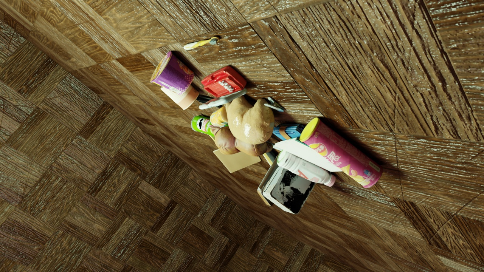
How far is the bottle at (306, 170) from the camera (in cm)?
112.1
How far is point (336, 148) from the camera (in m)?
0.829
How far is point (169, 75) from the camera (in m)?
1.013
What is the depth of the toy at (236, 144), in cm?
113.7
